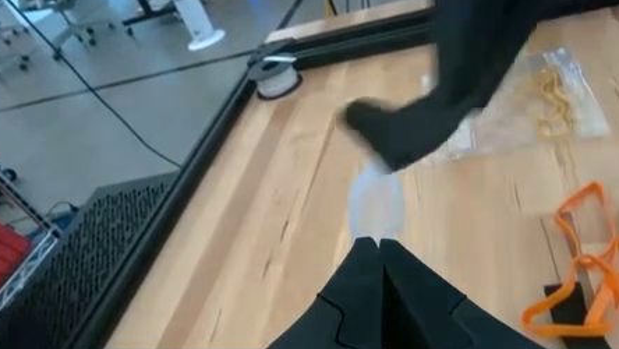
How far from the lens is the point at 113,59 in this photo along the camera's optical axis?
13.296 feet

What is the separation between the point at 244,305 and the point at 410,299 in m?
0.300

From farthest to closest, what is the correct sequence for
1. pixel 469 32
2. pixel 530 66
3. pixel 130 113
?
1. pixel 130 113
2. pixel 530 66
3. pixel 469 32

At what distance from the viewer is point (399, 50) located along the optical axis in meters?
0.597

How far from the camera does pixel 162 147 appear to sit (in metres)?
2.413

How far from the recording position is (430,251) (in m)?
0.329

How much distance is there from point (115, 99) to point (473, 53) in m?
3.448

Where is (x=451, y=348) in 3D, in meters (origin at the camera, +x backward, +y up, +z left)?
(-0.057, -0.023, -0.019)

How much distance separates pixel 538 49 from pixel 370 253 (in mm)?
483

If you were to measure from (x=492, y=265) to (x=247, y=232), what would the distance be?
0.720ft

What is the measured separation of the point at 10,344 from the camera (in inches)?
25.53

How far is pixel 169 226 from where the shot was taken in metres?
0.469

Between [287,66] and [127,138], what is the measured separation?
2269 millimetres

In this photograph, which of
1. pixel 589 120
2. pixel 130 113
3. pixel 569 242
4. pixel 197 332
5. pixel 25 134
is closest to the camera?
pixel 569 242

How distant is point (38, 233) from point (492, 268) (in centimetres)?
120.9

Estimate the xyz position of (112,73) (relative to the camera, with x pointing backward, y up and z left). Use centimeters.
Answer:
(-377.0, 81.5, 158.6)

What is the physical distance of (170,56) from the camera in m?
3.571

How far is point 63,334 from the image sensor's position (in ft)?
2.043

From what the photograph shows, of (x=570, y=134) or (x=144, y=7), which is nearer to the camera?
(x=570, y=134)

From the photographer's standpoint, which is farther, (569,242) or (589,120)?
(589,120)

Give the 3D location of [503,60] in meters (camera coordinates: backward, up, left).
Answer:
(-0.128, 0.033, -0.056)

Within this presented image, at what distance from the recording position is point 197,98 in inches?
108.68

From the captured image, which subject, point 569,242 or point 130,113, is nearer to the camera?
point 569,242
